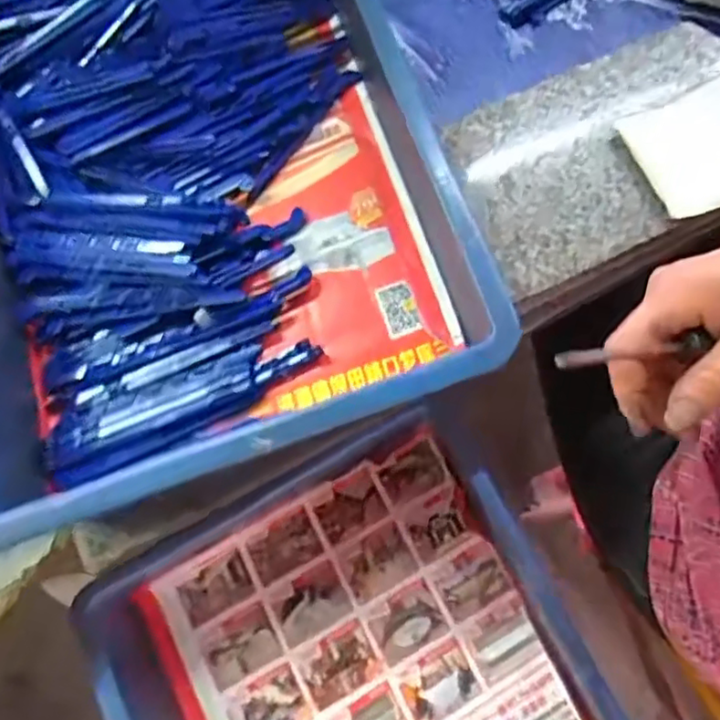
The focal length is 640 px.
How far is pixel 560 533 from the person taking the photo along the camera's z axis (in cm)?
98.2

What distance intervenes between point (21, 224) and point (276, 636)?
0.348 meters

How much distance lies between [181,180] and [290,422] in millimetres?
201

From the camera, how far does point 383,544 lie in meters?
0.537

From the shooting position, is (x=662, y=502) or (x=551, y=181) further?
(x=662, y=502)

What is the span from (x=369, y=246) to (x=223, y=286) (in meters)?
0.095

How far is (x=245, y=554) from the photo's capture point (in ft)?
1.781

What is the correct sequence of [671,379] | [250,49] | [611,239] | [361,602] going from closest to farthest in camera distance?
[671,379] → [611,239] → [250,49] → [361,602]

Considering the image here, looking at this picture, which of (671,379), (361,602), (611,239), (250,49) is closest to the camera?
(671,379)

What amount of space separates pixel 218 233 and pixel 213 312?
0.049m

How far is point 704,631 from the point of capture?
42.4cm

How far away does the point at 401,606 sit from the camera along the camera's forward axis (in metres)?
0.527

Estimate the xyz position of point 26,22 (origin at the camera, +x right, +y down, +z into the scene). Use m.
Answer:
(-0.239, -0.243, 0.464)

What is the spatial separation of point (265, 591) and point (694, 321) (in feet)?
1.286

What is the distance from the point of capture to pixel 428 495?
537 mm

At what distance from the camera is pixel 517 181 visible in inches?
15.59

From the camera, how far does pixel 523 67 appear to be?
17.55 inches

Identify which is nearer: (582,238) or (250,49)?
(582,238)

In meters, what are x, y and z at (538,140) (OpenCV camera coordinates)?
(0.116, -0.143, 0.399)

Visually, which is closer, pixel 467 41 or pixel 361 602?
pixel 467 41

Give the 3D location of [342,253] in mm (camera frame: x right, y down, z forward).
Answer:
(-11, -71, 419)

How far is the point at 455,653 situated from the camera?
20.20 inches

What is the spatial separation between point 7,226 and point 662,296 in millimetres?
392
